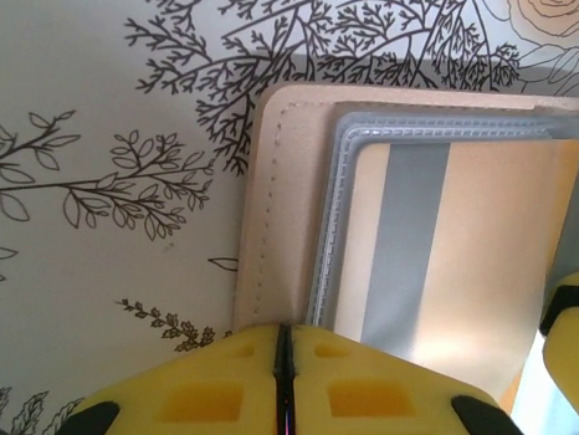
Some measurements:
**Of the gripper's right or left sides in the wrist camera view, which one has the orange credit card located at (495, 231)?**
right

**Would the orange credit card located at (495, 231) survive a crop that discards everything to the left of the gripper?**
yes

